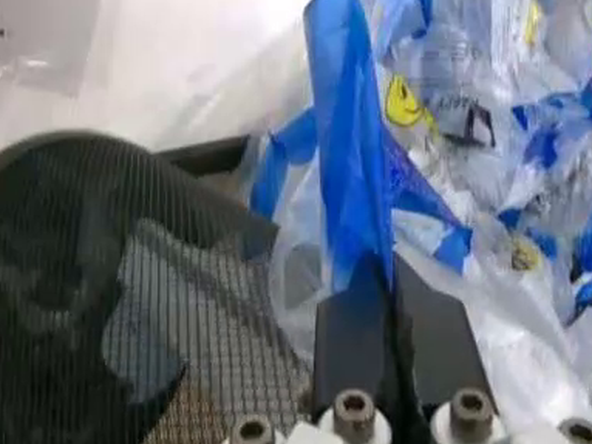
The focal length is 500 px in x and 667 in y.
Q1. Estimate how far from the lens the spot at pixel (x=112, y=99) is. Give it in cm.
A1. 49.0

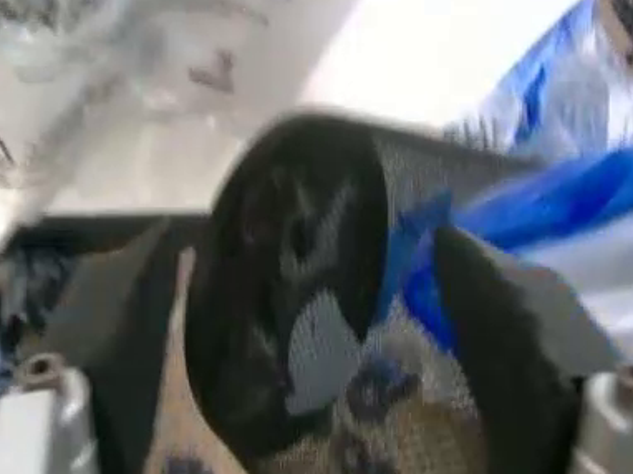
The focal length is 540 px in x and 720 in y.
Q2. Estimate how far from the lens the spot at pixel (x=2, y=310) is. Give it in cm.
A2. 43.3

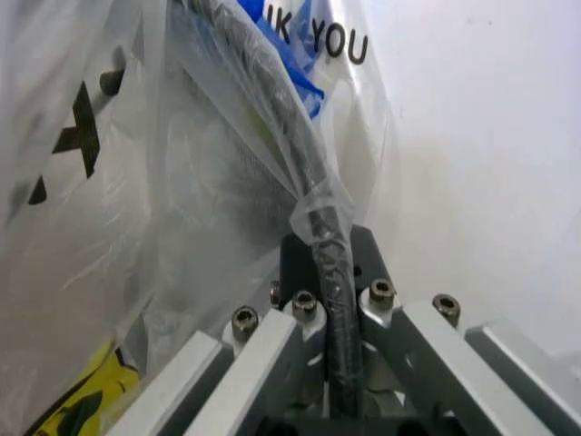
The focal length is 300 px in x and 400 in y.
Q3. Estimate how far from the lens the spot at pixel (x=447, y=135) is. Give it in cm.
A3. 34.5

